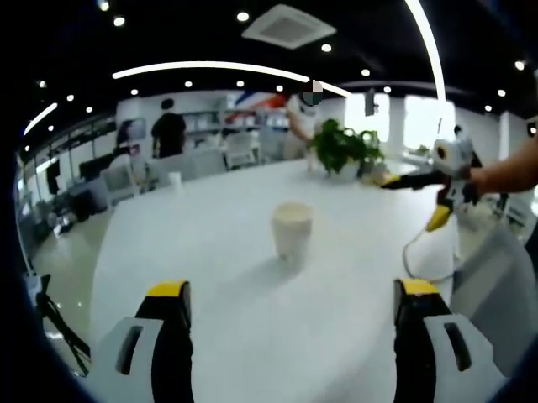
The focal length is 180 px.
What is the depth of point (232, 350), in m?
0.17
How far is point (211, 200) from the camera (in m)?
0.66
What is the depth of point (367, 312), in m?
0.22
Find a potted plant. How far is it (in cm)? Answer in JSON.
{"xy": [340, 147], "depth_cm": 77.3}
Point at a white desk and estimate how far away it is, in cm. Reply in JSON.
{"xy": [210, 277], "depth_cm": 29.8}
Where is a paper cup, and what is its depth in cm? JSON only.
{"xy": [291, 229], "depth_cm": 28.1}
